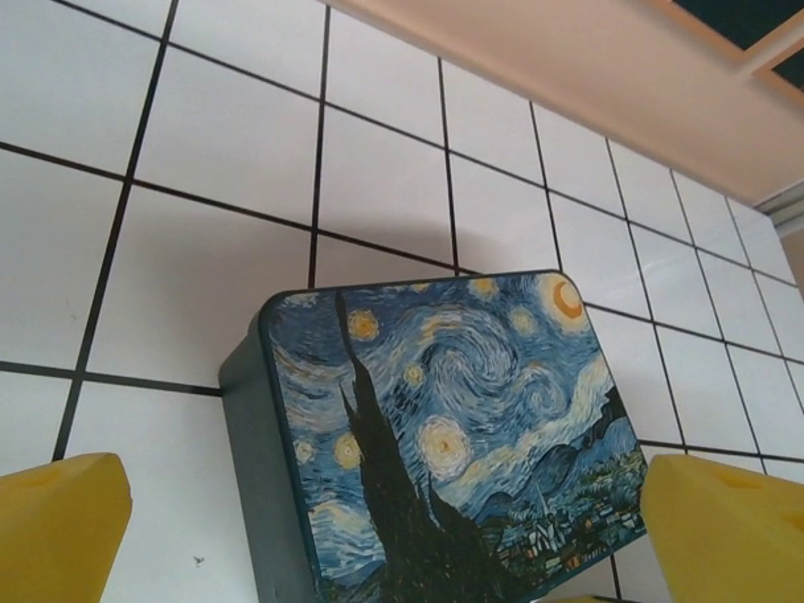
Euclidean distance, fingertips → the painted box at (435, 444)?
[1] 22.6 cm
[2] 5.0 cm
[3] 48.0 cm
[4] 10.6 cm
[4] 10.6 cm
